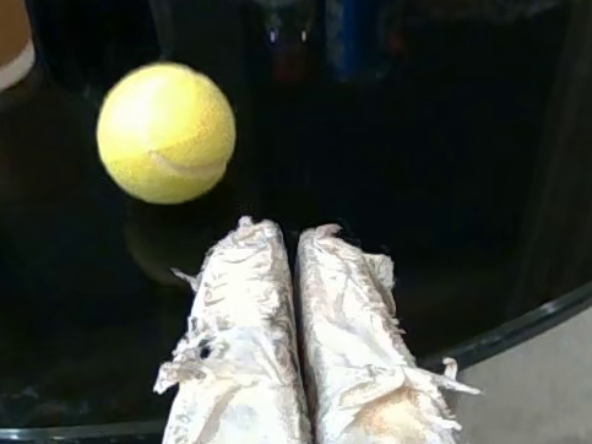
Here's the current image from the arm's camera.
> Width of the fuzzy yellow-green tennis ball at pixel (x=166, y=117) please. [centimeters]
It's about 6.4 centimeters across.
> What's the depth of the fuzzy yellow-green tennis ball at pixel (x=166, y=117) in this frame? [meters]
Roughly 0.353 meters from the viewpoint.
